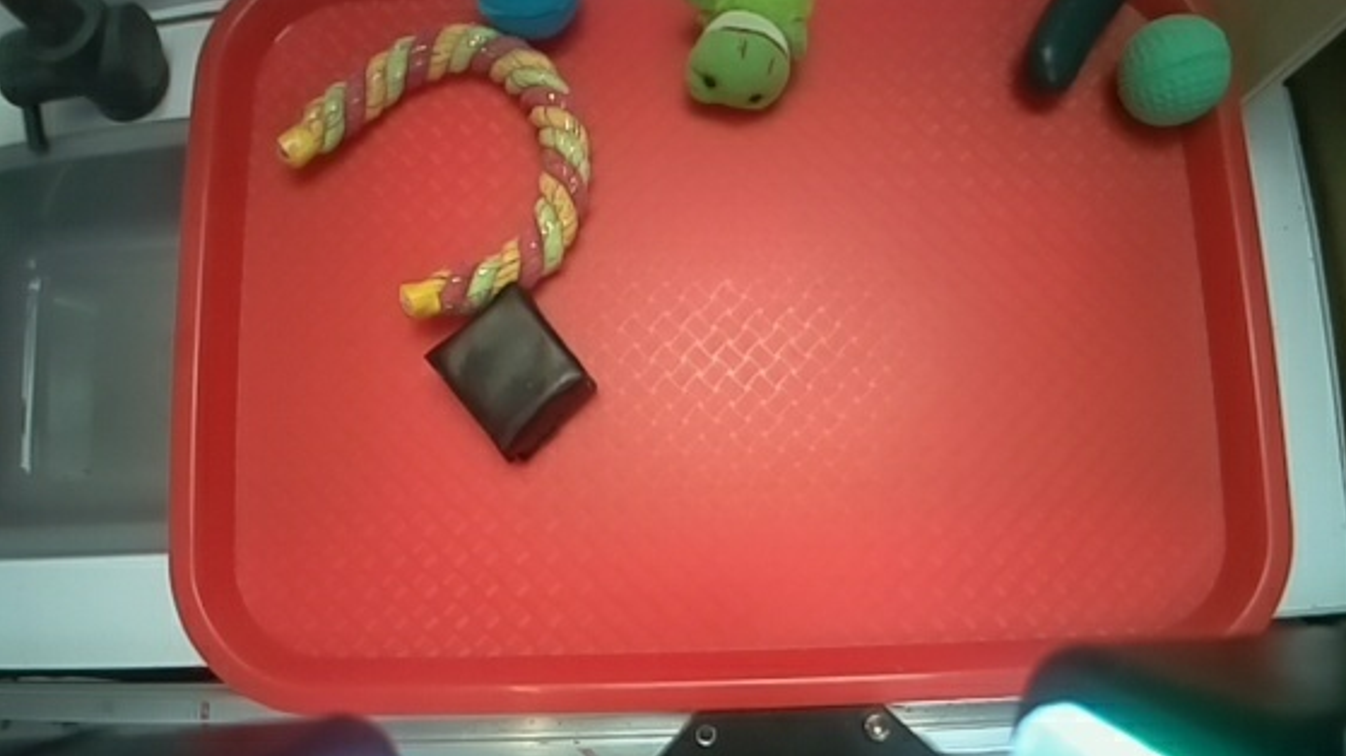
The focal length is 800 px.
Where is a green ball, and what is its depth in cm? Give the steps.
Pixel: (1176, 71)
Endpoints: (1118, 69), (1231, 69)
Span in pixels = 1231 − 1118 = 113 px
Actual span ≈ 4.2 cm
Distance from the camera = focal length × actual span ÷ span in pixels = 800 × 4.2 ÷ 113 = 29.7 cm
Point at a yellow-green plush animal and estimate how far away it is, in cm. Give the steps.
Pixel: (745, 42)
Endpoints: (699, 10), (813, 6)
Span in pixels = √((813 − 699)² + (10 − 6)²) = 114 px
Actual span ≈ 4.3 cm
Distance from the camera = focal length × actual span ÷ span in pixels = 800 × 4.3 ÷ 114 = 30.2 cm
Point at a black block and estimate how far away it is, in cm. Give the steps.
Pixel: (509, 371)
Endpoints: (472, 320), (558, 427)
Span in pixels = √((558 − 472)² + (427 − 320)²) = 137 px
Actual span ≈ 5.0 cm
Distance from the camera = focal length × actual span ÷ span in pixels = 800 × 5.0 ÷ 137 = 29.2 cm
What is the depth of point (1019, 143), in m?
0.313
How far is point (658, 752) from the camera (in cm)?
26.4
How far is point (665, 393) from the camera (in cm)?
30.1
